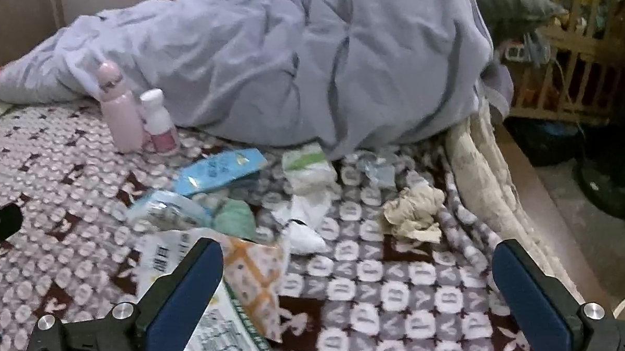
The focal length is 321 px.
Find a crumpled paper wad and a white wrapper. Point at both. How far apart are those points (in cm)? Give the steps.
Crumpled paper wad: pixel (413, 213), depth ≈ 31.2 cm
White wrapper: pixel (305, 221), depth ≈ 33.4 cm
Gap in the image plane ≈ 11.2 cm
Depth gap = 33.4 - 31.2 = 2.2 cm
Distance = √(gap in the image plane² + depth gap²) = √(11.2² + 2.2²) = 11.4 cm
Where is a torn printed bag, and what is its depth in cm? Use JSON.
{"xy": [251, 276], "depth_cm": 22.4}
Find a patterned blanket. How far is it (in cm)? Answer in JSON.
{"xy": [402, 308], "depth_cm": 25.0}
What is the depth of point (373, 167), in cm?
36.8
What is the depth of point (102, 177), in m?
0.416
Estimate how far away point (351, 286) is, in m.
0.273
